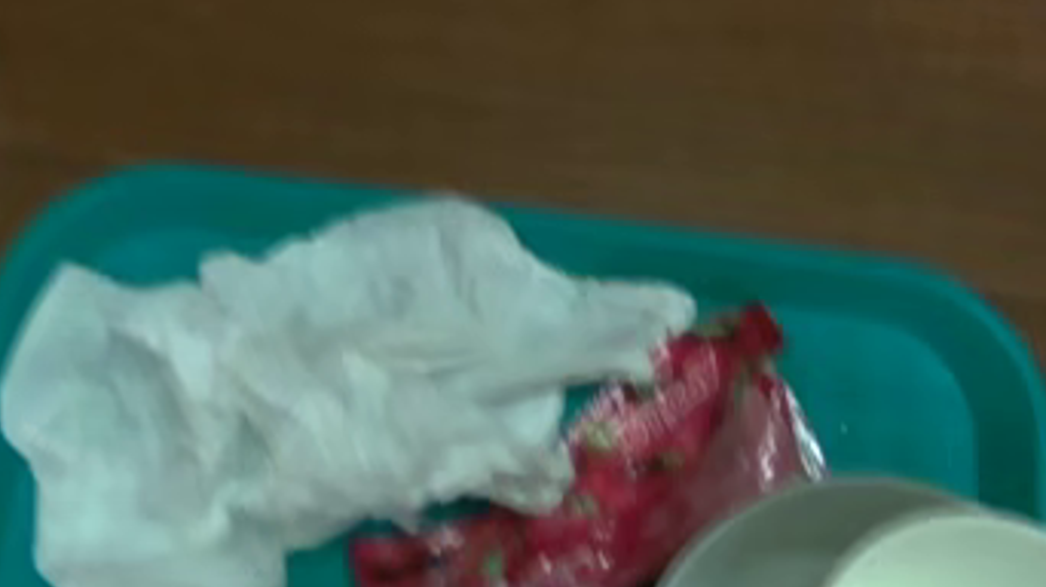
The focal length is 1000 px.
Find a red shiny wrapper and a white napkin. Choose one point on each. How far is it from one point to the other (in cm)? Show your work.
Red shiny wrapper: at (695, 438), depth ≈ 26.1 cm
White napkin: at (307, 392), depth ≈ 24.9 cm
Gap across the image ≈ 10.1 cm
Depth gap = 26.1 − 24.9 = 1.2 cm
Distance = √(gap across the image² + depth gap²) = √(10.1² + 1.2²) = 10.2 cm
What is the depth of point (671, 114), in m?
0.323
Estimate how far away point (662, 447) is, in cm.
26.3
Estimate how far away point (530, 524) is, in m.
0.254
